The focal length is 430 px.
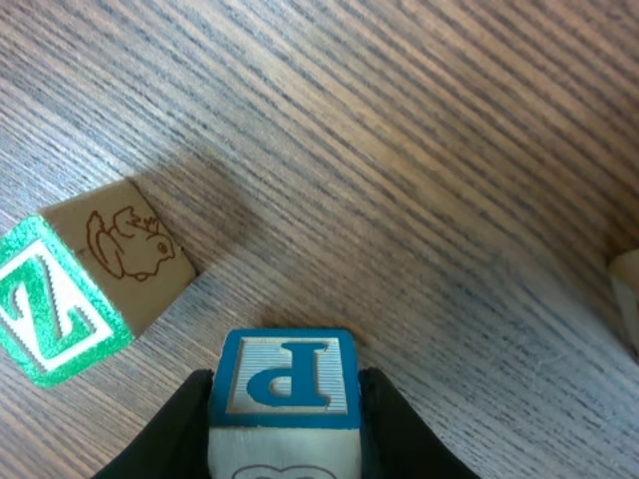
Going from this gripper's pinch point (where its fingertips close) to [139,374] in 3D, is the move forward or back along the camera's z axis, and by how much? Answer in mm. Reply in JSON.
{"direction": "forward", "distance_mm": 27}

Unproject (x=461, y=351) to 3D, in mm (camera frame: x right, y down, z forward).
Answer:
(33, 27, 104)

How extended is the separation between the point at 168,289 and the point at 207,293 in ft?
0.055

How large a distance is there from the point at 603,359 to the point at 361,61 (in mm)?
84

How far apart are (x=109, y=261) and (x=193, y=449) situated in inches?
1.50

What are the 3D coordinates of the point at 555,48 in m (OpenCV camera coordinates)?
(0.043, -0.035, 0.081)

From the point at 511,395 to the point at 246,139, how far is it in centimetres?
8.7

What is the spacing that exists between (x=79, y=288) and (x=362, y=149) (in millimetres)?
62

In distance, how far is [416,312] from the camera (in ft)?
0.335

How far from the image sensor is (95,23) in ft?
0.295

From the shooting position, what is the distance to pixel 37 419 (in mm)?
135

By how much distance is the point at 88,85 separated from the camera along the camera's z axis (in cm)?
9.5

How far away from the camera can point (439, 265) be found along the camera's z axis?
0.320ft

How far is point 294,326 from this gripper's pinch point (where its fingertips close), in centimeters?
1.8

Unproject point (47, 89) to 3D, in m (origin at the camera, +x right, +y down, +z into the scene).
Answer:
(-0.064, -0.035, 0.096)

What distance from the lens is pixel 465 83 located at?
0.085 m

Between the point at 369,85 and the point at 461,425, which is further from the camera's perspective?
the point at 461,425

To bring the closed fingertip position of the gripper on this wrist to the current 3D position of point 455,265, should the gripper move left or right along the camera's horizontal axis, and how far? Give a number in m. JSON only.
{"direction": "right", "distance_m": 0.037}

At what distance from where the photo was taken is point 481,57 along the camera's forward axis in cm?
8.3

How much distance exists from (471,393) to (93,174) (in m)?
0.107

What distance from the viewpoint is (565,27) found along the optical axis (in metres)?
0.079

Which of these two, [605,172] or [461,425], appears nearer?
[605,172]

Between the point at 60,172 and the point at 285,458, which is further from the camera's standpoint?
the point at 60,172

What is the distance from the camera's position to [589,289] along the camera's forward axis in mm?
94

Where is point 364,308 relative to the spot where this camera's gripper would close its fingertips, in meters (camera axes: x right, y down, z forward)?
(0.018, -0.018, 0.009)
